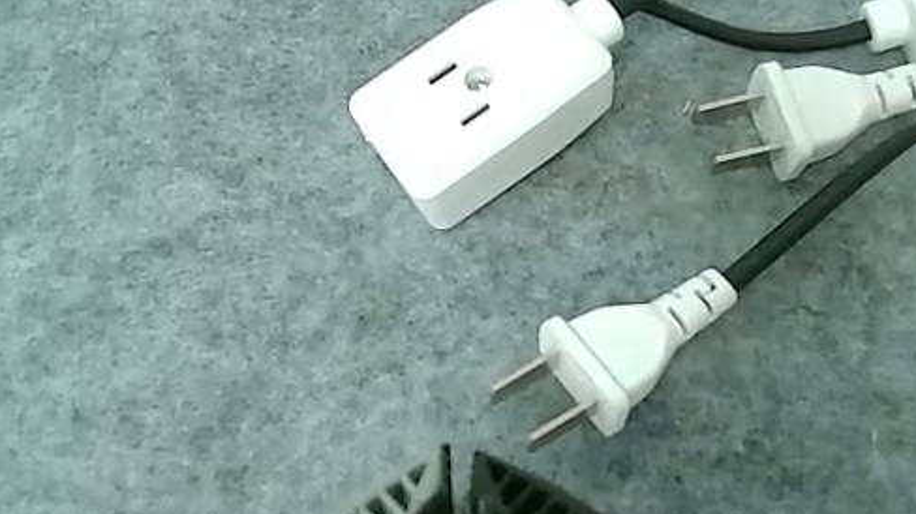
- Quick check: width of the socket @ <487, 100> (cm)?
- 2.9 cm
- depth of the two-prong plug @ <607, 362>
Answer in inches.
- 5.6 in
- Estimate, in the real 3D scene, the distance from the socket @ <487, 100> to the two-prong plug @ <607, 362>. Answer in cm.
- 5.1 cm
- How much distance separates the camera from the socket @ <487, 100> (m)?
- 0.150 m
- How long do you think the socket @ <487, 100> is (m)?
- 0.050 m
